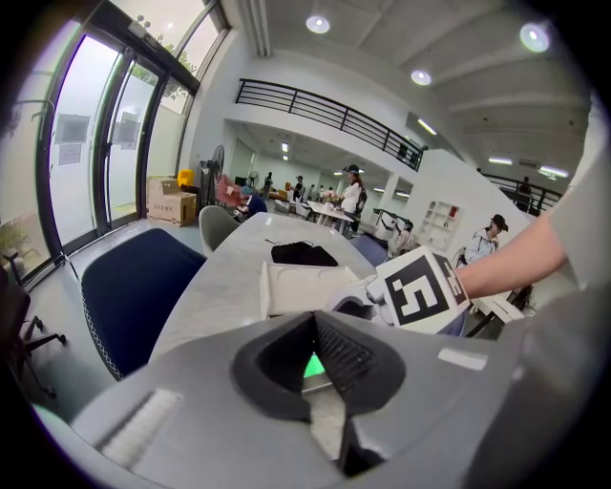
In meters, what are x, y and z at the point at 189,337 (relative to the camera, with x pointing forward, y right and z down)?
(0.175, -0.201, 0.161)

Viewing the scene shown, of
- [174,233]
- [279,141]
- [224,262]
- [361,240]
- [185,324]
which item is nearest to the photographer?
[185,324]

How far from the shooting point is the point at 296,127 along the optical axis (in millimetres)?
2975

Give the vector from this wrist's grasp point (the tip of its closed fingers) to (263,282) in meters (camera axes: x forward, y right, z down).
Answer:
(0.187, -0.106, 0.032)

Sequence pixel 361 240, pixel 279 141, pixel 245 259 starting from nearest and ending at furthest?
pixel 245 259 < pixel 361 240 < pixel 279 141

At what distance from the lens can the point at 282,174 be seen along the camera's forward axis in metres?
5.098

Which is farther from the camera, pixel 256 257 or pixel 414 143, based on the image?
pixel 414 143

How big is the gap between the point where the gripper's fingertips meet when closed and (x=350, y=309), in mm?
115

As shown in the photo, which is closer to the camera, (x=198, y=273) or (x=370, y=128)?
(x=198, y=273)

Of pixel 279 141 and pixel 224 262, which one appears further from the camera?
pixel 279 141

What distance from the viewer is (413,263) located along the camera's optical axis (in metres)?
0.111

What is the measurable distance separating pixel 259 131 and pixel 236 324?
491.3 cm

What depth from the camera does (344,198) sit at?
89.71 inches

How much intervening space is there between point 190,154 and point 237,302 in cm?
334.6

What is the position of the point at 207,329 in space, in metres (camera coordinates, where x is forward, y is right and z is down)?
(0.204, -0.180, 0.155)

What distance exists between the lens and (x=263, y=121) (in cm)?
282.1

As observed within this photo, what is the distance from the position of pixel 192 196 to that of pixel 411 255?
9.346 feet

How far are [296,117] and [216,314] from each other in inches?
164.28

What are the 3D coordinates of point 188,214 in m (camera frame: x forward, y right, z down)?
(1.981, -2.004, -0.478)

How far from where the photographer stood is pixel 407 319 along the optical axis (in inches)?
4.12

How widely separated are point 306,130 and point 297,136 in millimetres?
465

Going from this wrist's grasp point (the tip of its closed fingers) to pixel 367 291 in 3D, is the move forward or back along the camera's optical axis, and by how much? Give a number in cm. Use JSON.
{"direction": "forward", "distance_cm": 4.2}

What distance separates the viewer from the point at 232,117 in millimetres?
2661

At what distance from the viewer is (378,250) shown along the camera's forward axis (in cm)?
72.7

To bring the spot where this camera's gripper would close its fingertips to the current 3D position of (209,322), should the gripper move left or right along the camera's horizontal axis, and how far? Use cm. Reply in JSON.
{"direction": "left", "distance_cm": 19.2}

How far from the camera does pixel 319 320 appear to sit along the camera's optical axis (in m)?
0.094

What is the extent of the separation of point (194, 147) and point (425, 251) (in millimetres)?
3625
